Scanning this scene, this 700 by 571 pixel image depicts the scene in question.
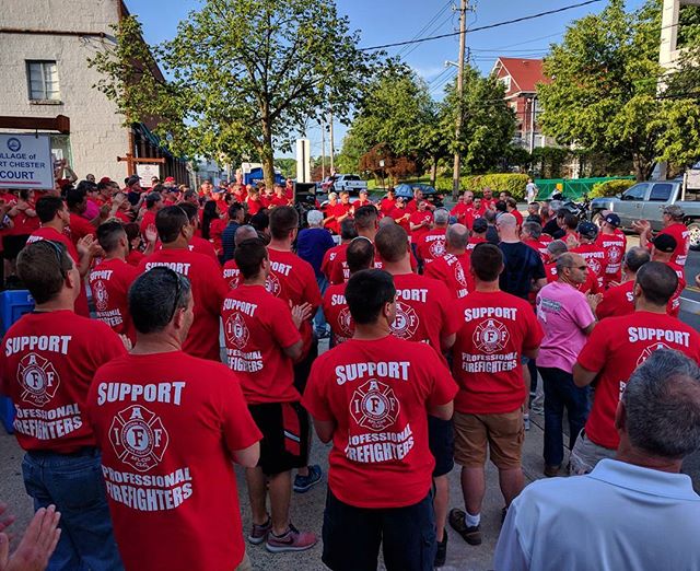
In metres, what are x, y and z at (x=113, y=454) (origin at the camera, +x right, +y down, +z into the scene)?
(-0.97, 0.69, 2.22)

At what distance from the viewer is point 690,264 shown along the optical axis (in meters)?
14.1

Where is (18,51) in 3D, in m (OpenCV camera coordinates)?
(-12.07, -8.49, 19.72)

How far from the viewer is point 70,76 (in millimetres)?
20047

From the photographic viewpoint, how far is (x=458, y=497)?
13.9ft

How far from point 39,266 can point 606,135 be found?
32234mm

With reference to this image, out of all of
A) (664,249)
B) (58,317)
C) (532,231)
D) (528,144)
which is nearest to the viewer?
(58,317)

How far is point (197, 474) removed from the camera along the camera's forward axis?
2.19 meters

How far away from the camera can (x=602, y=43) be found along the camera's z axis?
1218 inches

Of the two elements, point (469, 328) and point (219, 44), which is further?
point (219, 44)

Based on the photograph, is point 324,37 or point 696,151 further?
point 696,151

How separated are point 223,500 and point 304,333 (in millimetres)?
1867

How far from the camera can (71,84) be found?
792 inches

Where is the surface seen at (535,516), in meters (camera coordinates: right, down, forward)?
(0.50, 0.62, 1.45)

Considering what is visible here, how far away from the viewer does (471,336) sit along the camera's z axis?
356 centimetres

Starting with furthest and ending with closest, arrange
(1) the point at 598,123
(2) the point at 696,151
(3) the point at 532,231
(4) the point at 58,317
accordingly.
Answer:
(1) the point at 598,123
(2) the point at 696,151
(3) the point at 532,231
(4) the point at 58,317

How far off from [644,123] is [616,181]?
3777 mm

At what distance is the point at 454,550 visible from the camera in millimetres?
3596

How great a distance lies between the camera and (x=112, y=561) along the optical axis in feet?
9.16

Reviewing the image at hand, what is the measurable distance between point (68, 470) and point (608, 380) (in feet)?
9.90

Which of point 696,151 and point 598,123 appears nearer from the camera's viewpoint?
point 696,151

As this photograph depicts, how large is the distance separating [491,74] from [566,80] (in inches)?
420

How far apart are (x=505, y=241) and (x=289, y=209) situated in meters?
2.60
